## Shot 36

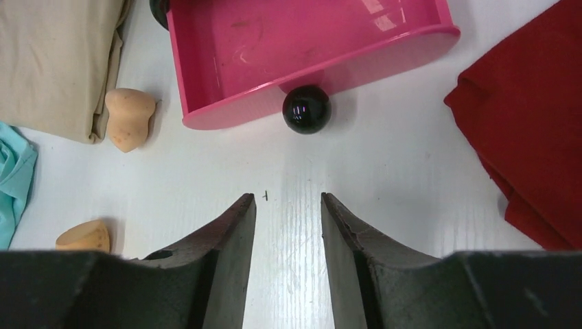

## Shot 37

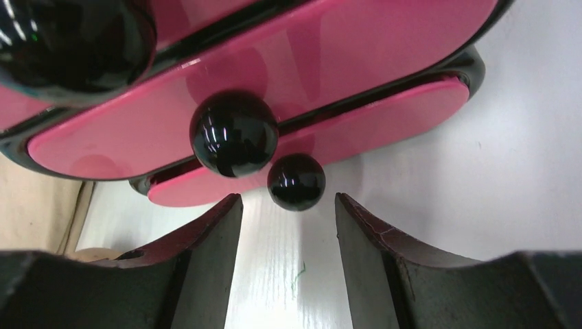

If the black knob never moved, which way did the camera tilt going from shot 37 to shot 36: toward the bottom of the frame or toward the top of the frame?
Toward the bottom of the frame.

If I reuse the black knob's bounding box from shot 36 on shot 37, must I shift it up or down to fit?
Down.

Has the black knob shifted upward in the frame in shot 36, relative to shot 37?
Yes.

